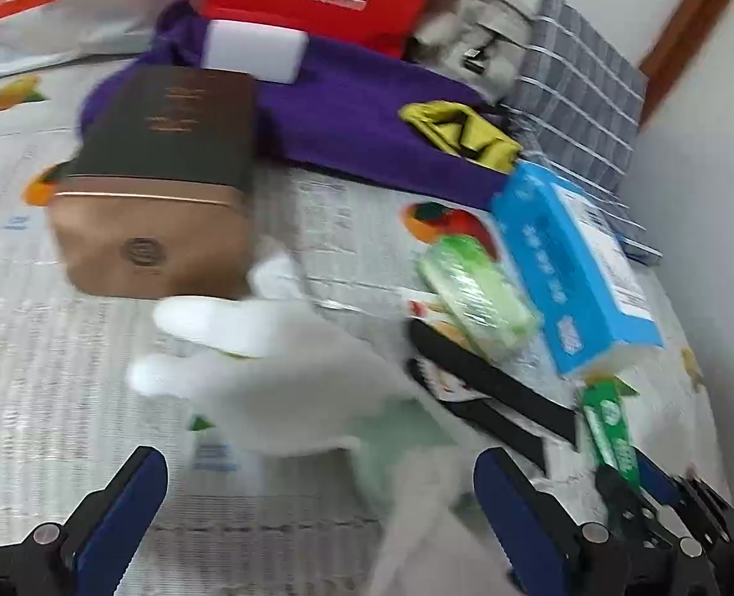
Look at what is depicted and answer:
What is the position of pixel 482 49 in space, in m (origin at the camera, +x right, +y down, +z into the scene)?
(0.148, -0.304, 0.393)

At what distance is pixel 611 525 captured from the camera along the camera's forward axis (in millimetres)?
181

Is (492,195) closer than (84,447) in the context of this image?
No

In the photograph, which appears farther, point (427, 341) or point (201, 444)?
point (427, 341)

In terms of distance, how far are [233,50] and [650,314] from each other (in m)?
0.389

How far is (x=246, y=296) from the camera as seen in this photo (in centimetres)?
17.7

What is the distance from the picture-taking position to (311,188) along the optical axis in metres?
0.244

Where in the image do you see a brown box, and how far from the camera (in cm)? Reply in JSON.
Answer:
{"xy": [157, 205], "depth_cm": 12.1}

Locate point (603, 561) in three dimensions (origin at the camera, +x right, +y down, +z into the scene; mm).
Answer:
(50, 50, 54)

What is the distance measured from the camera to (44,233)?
15.4cm

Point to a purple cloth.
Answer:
[360,116]

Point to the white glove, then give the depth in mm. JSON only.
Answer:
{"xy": [290, 371], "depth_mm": 123}

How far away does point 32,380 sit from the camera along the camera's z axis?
11.5cm

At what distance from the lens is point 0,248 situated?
5.41 inches

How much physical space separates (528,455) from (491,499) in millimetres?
97

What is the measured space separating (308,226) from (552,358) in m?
0.182

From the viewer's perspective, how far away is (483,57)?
39.9 centimetres

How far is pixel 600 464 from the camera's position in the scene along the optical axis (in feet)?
0.677

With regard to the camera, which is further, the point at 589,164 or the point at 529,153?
the point at 589,164

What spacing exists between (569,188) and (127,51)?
16.42 inches
